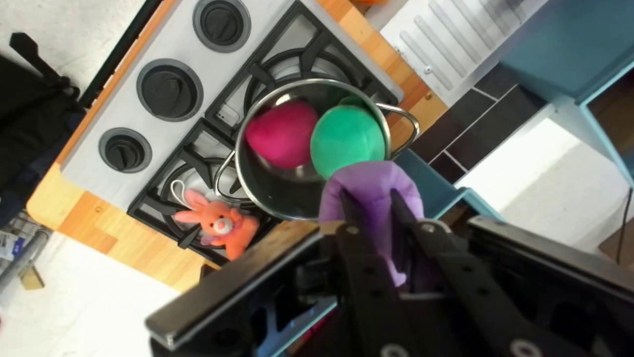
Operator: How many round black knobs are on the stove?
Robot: There are three round black knobs on the stove.
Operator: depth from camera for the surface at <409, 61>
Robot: 0.355 meters
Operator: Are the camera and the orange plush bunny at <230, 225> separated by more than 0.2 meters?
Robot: Yes
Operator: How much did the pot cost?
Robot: Can't tell from the photo
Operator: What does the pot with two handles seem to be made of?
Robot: Shiny metal
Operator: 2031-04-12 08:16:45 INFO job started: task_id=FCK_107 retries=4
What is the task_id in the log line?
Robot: The task_id is FCK_107.
